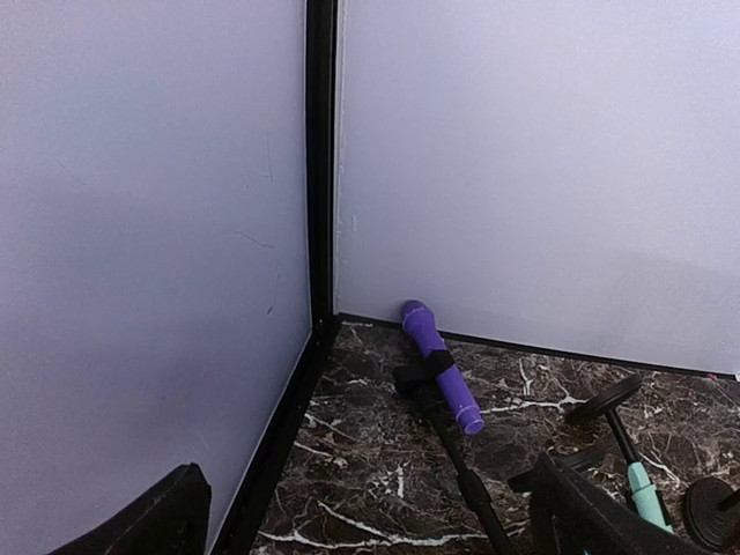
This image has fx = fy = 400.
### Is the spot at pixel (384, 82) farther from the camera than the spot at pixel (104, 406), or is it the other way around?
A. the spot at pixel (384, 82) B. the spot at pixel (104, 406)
A.

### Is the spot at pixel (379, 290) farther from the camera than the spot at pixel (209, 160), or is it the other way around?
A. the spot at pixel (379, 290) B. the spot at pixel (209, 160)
A.

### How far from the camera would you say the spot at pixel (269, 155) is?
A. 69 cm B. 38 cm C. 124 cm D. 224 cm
B.

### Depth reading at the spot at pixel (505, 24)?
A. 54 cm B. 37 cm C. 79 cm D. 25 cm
B.

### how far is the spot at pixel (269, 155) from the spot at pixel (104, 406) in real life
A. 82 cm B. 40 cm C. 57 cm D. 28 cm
D.

